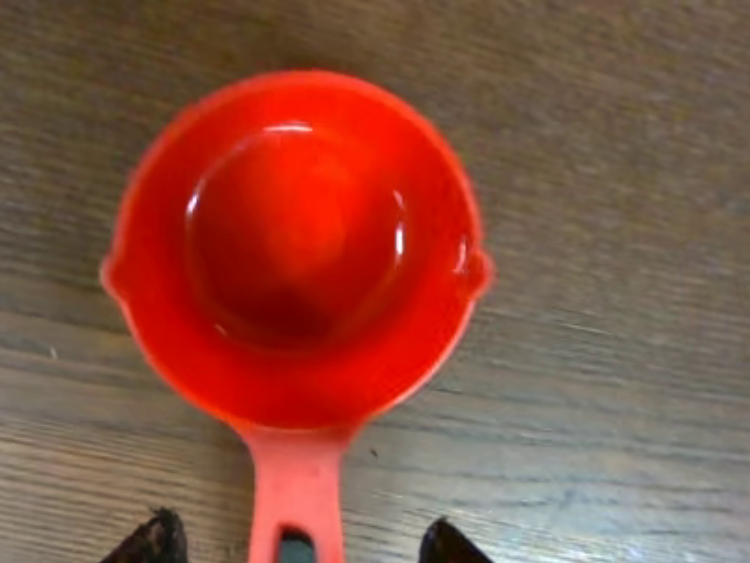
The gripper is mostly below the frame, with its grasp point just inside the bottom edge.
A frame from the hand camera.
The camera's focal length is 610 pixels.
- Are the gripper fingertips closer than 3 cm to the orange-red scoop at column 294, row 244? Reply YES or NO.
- NO
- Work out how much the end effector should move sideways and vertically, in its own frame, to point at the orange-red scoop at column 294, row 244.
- 0.3 cm to the left, 3.5 cm up
